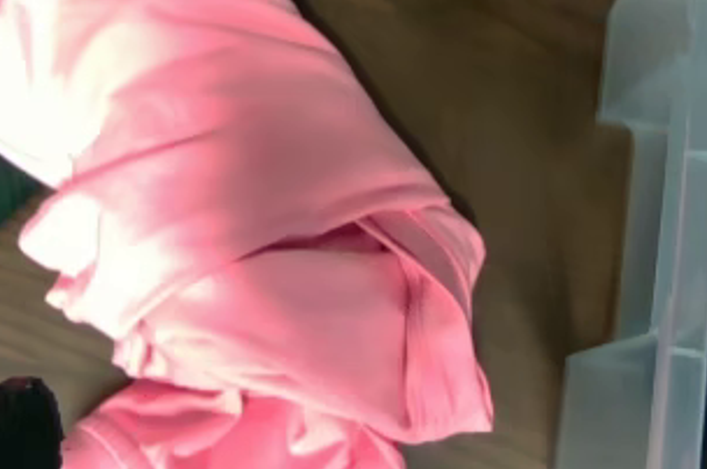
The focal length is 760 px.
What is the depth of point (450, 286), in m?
0.27
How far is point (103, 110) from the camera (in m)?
0.26
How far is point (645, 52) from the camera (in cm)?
28.3
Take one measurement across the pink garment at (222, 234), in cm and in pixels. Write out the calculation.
Real span ≈ 14.0 cm
Opposite edges: (56, 269), (438, 189)
Apparent span = √((438 − 56)² + (269 − 189)²) = 390 px
